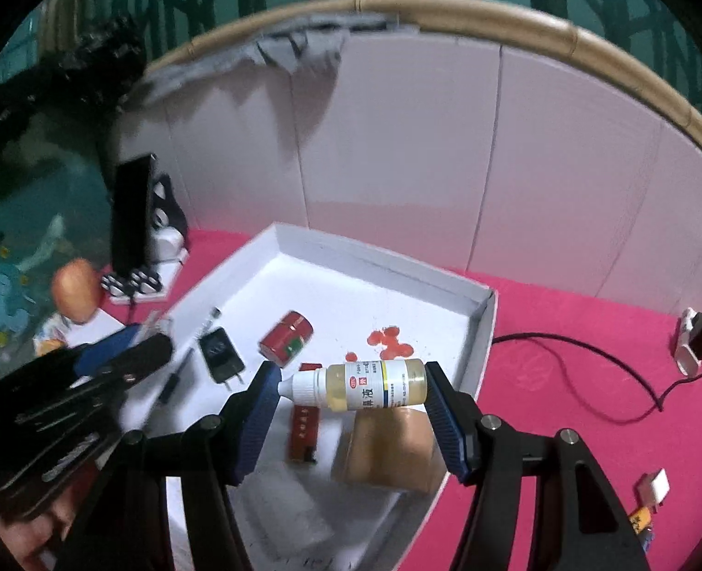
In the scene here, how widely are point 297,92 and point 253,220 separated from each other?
0.181 m

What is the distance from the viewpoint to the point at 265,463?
0.550ft

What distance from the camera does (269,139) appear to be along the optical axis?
273 millimetres

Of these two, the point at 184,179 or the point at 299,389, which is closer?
the point at 299,389

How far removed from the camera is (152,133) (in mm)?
292

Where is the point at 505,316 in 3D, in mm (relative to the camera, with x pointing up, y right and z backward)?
(-31, 159, -260)

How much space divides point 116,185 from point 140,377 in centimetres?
30.9

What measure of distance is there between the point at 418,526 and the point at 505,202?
28.0cm

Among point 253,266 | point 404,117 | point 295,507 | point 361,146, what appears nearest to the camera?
point 295,507

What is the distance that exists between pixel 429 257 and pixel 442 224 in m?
0.046

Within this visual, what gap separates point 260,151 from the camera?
28.6 centimetres

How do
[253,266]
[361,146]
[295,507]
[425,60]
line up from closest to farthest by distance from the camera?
[295,507], [425,60], [361,146], [253,266]

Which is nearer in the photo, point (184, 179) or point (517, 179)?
point (517, 179)

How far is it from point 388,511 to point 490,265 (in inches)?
10.60

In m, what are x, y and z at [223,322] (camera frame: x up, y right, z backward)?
(-0.037, -0.128, -0.264)

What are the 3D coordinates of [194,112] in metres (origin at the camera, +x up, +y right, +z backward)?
(0.214, -0.192, -0.262)

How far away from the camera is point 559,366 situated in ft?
0.687

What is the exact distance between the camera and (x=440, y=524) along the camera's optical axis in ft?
0.437

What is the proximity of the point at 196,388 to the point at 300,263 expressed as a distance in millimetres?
180

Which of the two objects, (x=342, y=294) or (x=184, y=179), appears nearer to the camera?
(x=342, y=294)

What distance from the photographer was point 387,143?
246mm

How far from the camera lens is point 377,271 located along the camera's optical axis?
0.284 meters

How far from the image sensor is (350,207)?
307mm
